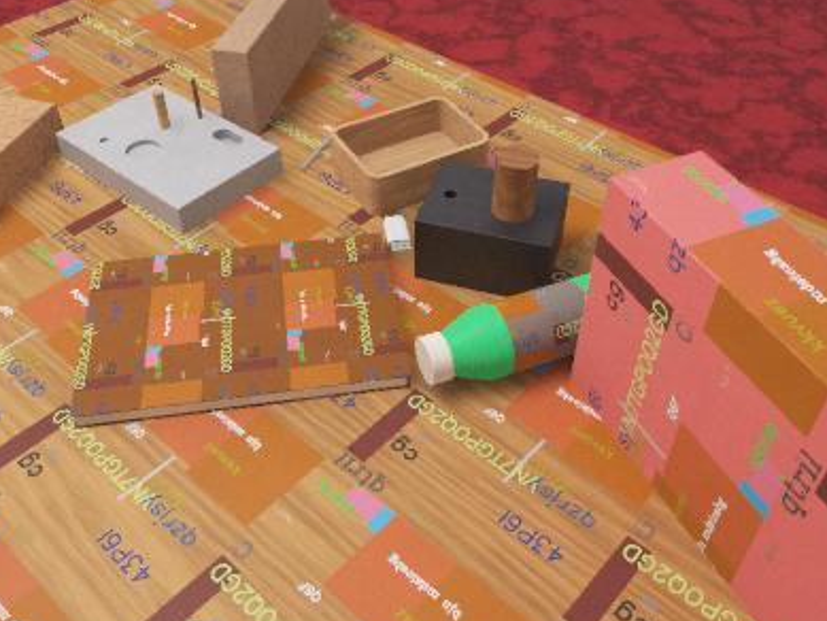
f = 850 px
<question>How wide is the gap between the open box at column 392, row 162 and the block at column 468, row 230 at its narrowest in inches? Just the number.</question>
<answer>1</answer>
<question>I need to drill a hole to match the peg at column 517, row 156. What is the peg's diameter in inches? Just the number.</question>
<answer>1</answer>
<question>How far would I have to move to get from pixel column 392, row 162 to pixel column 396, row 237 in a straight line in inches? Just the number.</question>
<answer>4</answer>
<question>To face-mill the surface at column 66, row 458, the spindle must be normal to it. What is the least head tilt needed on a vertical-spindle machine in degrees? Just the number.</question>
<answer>0</answer>
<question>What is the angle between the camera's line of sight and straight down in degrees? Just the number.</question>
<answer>45</answer>
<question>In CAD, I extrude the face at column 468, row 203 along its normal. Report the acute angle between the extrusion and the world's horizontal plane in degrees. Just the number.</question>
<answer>90</answer>
